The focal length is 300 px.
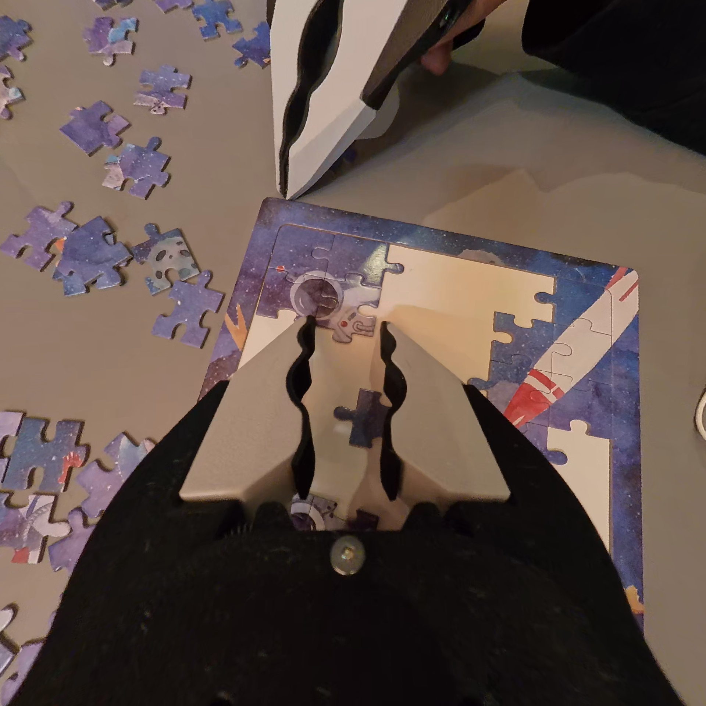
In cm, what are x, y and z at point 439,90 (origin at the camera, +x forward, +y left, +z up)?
(19.4, -5.7, 17.2)

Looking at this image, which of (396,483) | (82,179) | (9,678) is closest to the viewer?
(396,483)

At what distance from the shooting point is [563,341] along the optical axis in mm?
158

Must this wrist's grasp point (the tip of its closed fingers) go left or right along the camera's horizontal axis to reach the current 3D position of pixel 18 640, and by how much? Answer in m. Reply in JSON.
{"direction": "left", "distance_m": 0.138}

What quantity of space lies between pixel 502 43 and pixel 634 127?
0.105 metres

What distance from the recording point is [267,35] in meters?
0.200

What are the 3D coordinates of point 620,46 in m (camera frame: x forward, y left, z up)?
(0.162, -0.146, 0.167)

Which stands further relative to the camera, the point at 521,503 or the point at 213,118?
the point at 213,118

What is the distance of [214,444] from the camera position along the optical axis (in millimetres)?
74

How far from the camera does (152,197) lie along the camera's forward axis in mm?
171

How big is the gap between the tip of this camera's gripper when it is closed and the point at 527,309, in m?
0.096

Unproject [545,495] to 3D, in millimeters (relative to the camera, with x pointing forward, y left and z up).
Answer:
(63, -41, -30)

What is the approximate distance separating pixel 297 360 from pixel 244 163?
14.6cm

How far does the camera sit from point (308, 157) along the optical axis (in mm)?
148

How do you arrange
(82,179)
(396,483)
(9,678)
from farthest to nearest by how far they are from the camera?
(82,179)
(9,678)
(396,483)

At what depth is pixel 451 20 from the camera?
0.108 meters

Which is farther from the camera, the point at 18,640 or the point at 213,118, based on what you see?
the point at 213,118

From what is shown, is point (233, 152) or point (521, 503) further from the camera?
point (233, 152)

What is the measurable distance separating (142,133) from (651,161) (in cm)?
31.6

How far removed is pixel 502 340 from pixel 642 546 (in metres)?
0.112

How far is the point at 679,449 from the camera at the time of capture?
0.147m

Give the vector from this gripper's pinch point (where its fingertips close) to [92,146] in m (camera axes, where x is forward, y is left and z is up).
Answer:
(0.024, 0.155, 0.109)

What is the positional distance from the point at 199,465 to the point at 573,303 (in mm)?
190

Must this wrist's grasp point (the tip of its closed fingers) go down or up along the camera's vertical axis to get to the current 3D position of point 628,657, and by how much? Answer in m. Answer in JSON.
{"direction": "down", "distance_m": 0.058}

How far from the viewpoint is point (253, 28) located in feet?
0.664

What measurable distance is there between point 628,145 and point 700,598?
0.249 meters

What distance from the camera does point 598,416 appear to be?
0.490 feet
